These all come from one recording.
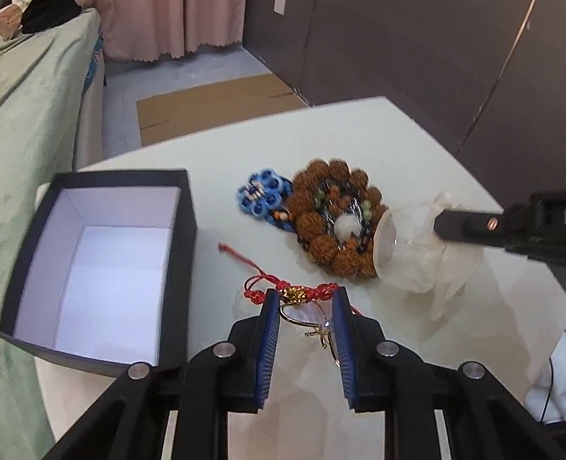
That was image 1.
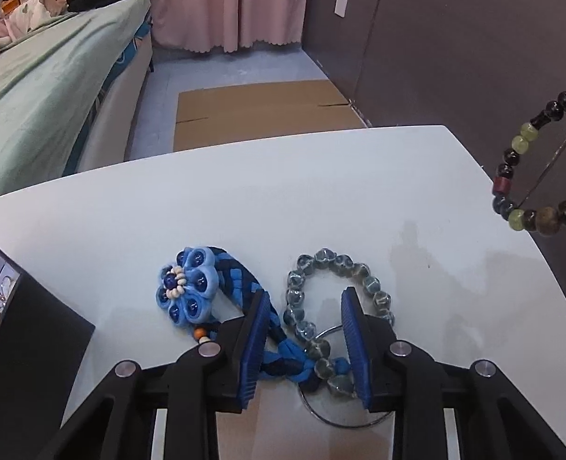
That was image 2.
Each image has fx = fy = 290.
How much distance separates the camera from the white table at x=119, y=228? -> about 15.3 centimeters
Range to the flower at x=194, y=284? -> about 11.9 centimeters
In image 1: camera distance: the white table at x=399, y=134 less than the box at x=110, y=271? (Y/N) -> N
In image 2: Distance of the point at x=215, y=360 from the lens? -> about 7.3 centimeters
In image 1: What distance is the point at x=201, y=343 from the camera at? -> about 16.3 centimeters
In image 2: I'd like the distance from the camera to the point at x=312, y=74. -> about 122.9 centimeters
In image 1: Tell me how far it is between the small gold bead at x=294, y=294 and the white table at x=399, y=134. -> about 24.0 centimeters
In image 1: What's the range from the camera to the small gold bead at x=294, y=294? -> about 18.1 centimeters
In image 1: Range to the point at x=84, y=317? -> about 15.7 centimeters
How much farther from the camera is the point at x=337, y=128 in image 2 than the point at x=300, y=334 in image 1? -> 79.2 centimeters
